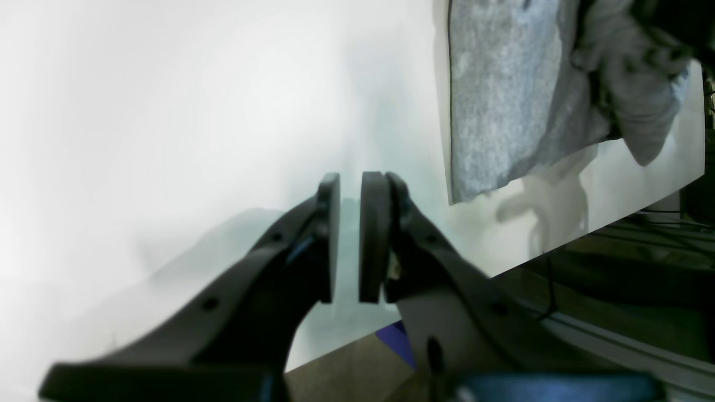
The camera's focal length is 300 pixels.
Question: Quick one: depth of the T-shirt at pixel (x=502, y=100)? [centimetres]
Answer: approximately 22.3 centimetres

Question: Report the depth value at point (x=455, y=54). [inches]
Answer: approximately 8.8 inches

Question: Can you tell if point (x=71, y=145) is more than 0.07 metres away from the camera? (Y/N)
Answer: Y

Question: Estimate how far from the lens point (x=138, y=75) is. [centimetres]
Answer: approximately 14.6 centimetres

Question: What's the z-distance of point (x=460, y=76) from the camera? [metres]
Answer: approximately 0.226 metres

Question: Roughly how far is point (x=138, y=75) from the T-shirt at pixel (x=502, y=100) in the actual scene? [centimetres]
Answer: approximately 22.5 centimetres

